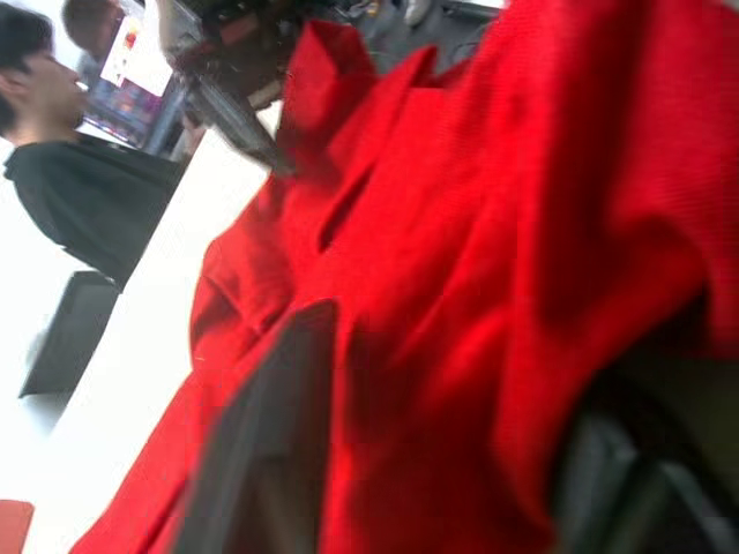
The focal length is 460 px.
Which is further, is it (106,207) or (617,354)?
(106,207)

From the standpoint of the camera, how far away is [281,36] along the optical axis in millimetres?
201

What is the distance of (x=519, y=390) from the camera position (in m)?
0.07

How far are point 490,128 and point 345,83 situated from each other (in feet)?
0.35

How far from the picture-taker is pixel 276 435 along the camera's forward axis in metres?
0.06

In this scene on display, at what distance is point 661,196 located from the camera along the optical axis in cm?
6.2

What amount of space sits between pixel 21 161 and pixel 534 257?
121.7 cm

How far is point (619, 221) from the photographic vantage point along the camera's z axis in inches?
2.59

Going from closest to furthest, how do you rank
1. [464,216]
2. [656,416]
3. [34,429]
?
[656,416] → [464,216] → [34,429]

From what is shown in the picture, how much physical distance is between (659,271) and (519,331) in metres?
0.02

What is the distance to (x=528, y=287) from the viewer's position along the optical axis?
0.216 feet

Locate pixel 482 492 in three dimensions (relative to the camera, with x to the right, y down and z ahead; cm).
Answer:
(1.9, 3.5, 7.4)

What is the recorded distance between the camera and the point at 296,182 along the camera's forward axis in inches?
7.47

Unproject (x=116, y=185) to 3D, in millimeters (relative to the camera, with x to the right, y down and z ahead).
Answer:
(-577, -212, 1029)

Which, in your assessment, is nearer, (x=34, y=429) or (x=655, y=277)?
(x=655, y=277)

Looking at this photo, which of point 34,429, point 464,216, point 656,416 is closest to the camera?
point 656,416

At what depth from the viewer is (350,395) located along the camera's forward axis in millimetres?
86

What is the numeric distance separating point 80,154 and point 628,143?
1207 millimetres

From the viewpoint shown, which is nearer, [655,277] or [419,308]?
[655,277]

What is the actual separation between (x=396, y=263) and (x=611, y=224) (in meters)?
0.04

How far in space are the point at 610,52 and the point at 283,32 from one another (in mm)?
169

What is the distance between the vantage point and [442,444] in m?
0.08

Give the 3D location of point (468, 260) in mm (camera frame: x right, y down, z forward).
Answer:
(18, -3, 81)
